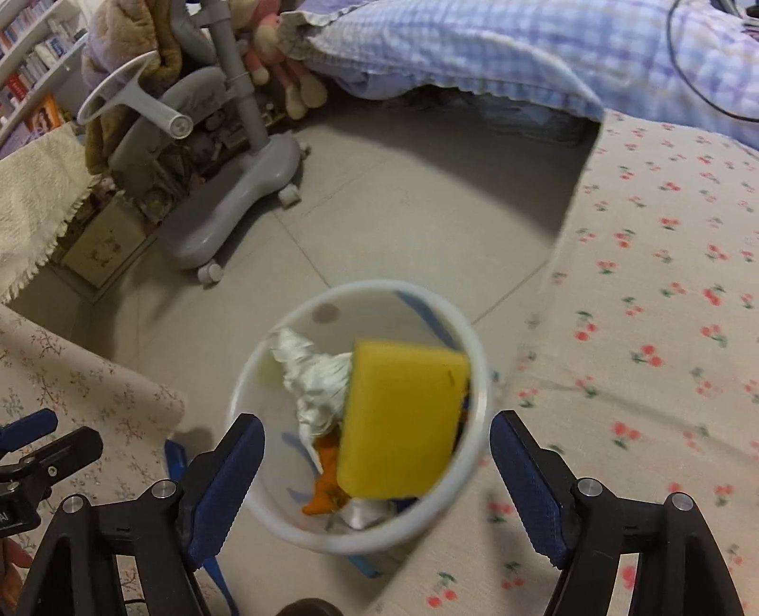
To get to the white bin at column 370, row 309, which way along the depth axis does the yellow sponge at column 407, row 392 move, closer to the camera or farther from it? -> farther
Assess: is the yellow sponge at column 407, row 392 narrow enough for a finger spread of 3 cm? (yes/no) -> no
